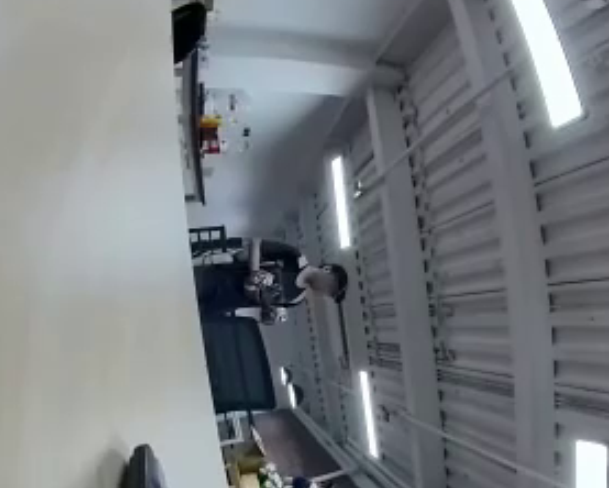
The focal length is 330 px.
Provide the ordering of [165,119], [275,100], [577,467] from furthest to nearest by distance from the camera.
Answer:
[275,100], [577,467], [165,119]

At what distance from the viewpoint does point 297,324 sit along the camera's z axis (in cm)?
501.9

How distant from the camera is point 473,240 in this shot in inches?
112.74

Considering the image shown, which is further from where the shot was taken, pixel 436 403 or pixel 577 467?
pixel 436 403

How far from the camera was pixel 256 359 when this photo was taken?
1.416 m

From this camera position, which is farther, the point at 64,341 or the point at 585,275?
the point at 585,275

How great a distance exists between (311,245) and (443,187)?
2.649 meters

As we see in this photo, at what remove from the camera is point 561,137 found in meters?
1.966

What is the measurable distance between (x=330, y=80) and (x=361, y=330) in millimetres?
3365

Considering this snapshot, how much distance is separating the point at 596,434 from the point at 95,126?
9.054 feet

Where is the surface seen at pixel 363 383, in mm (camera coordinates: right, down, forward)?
(788, 1907, 4245)

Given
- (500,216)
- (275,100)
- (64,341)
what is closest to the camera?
(64,341)

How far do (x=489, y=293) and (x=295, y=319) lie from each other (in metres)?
3.079

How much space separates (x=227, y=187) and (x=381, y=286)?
9.268 ft

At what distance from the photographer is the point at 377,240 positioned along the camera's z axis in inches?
182.52

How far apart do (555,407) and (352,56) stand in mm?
4140

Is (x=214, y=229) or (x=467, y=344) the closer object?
(x=467, y=344)

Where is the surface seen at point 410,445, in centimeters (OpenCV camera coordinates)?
(128.9, 250.8, 350.4)

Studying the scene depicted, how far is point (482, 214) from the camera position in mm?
2755

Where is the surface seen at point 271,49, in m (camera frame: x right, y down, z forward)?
(-0.395, -2.082, 3.572)

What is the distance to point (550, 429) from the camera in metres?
1.800

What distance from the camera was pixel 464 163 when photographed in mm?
2981

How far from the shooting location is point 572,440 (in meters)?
1.622
